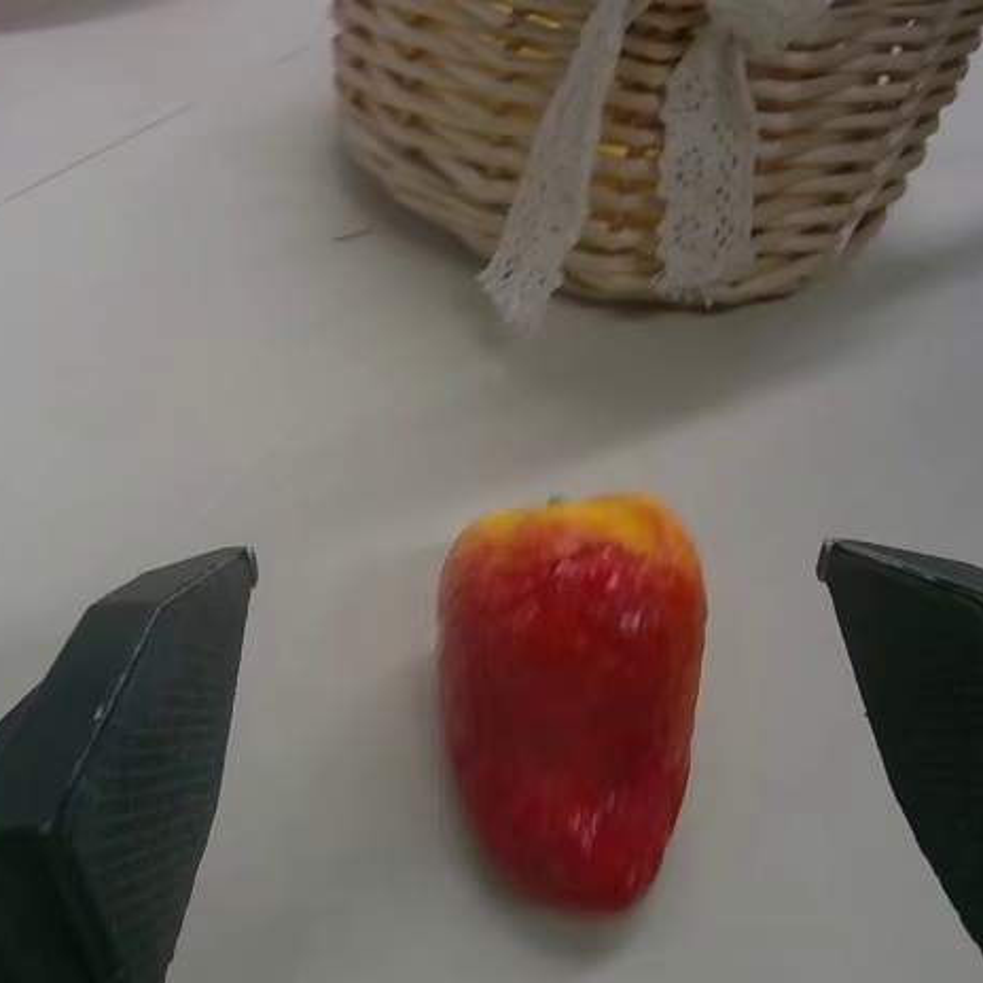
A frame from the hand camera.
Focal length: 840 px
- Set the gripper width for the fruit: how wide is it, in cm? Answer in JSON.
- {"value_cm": 4.1}
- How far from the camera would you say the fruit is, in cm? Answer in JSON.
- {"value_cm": 12.7}
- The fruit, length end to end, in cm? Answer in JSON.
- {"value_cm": 6.4}
